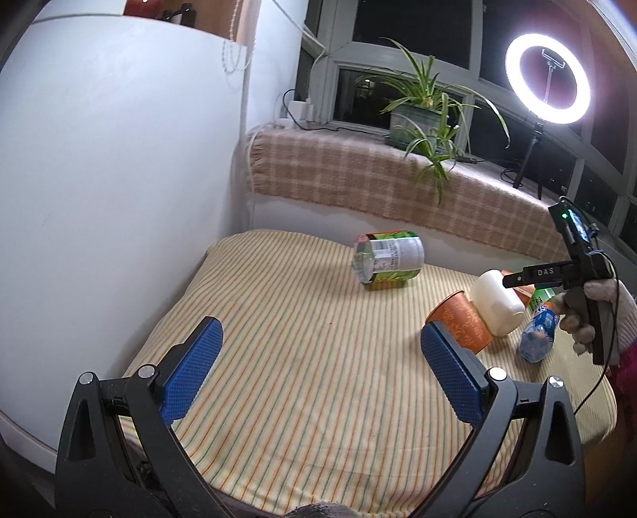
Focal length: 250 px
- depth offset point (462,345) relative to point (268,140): -20.6 cm
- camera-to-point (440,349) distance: 8.6 cm
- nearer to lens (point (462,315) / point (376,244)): point (462,315)
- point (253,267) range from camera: 39.6 cm
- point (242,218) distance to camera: 55.8 cm
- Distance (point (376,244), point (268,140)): 30.6 cm
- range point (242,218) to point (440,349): 53.9 cm
